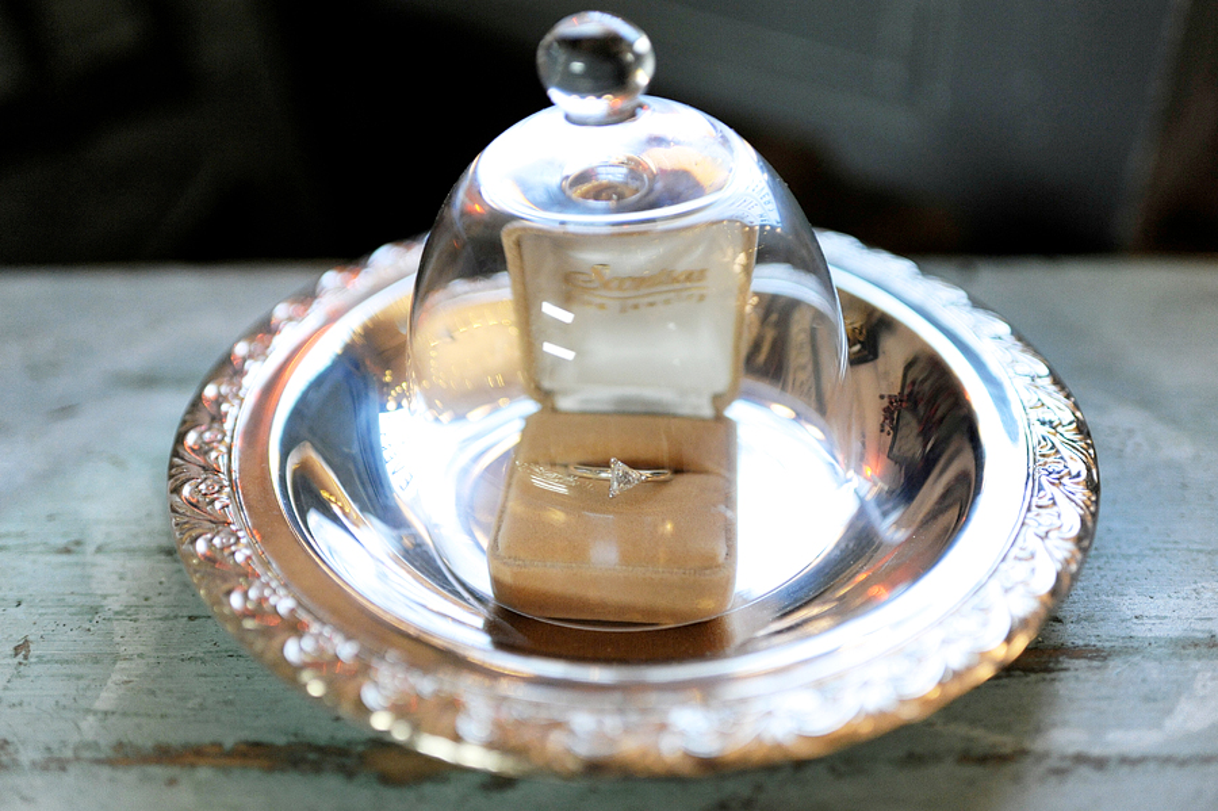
From end to end, how long is the diamond ring at (x=620, y=475)?
About 2 centimetres.

What's the end-to-end length of the tan velvet ring box at (x=585, y=428)?
About 8 centimetres.

Could you estimate how far the tan velvet ring box at (x=585, y=428) is from the camera?
About 29 centimetres.

What's the camera depth reading for the diamond ring at (x=620, y=475)?
About 28 centimetres.

How broad is the tan velvet ring box at (x=585, y=428)?
About 4 centimetres.

